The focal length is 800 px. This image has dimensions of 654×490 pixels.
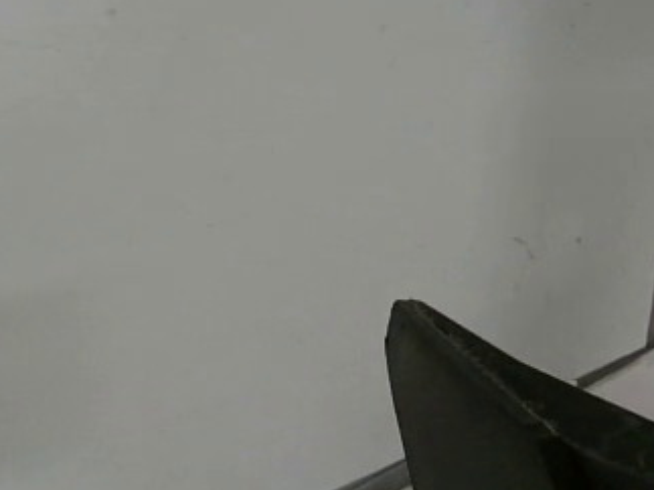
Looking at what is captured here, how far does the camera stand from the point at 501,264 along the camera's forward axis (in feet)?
2.013

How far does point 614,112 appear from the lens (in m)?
0.681

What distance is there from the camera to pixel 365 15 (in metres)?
0.455

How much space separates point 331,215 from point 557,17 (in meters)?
0.247

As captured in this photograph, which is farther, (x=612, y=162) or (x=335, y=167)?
(x=612, y=162)

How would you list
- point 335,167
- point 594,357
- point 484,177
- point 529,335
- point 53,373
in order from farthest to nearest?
point 594,357
point 529,335
point 484,177
point 335,167
point 53,373

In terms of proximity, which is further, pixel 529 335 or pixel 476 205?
pixel 529 335

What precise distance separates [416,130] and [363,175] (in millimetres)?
52

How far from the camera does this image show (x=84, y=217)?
13.97 inches

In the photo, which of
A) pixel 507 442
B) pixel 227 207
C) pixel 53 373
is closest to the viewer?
pixel 507 442

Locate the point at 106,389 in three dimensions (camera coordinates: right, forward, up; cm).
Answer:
(-11.0, 38.6, -7.2)

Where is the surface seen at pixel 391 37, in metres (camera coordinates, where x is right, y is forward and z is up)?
(0.037, 0.475, 0.122)

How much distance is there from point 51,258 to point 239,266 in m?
0.114

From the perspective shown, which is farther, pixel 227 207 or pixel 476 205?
pixel 476 205

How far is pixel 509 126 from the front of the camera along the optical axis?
22.90 inches

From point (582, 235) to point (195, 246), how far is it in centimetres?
39.4

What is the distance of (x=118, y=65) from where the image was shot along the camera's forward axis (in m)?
0.350

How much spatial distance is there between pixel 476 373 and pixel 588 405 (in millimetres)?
15

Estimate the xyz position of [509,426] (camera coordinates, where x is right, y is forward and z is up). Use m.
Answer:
(0.021, 0.097, -0.021)

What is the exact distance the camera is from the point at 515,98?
1.895 ft

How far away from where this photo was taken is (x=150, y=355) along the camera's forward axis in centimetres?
40.1

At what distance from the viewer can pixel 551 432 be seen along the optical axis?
0.089 metres

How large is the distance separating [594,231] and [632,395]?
0.210 metres
